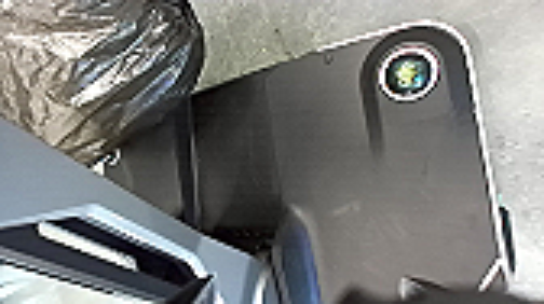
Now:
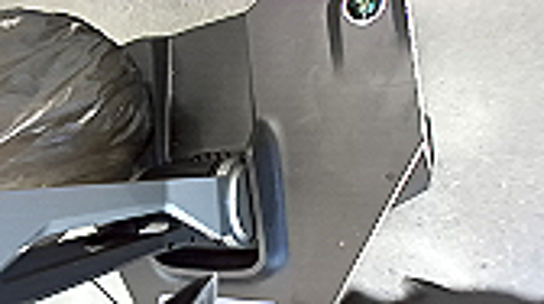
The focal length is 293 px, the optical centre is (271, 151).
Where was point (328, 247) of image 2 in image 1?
out of view
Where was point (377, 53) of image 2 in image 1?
[428, 136]
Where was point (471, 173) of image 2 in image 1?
out of view
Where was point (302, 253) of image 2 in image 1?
out of view
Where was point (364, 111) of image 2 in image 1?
[413, 207]
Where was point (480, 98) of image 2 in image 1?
out of view
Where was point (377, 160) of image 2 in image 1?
[433, 269]
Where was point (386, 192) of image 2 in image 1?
out of view
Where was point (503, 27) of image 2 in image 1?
out of view
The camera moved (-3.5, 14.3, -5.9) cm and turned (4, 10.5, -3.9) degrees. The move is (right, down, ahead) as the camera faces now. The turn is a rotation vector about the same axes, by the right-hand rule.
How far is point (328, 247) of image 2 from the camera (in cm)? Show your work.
In image 1: out of view, so can't triangulate
Estimated depth: about 38.8 cm
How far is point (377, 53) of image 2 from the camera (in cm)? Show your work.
In image 1: (428, 136)
Lens distortion: small
Corrected for the turn = (428, 136) rotated by (-4, -10.5, 3.9) degrees = (364, 165)
Shift in y = 165 - 53 = 112 px
Pixels from centre = 165 - 151 = 14 px
Depth = (focal length * move down - pixels from centre * move ahead) / shift = (293 * 14.3 - 14 * (-5.9)) / 112 = (4189.9 - (-82.6)) / 112 = 4272.5 / 112 = 38.1 cm
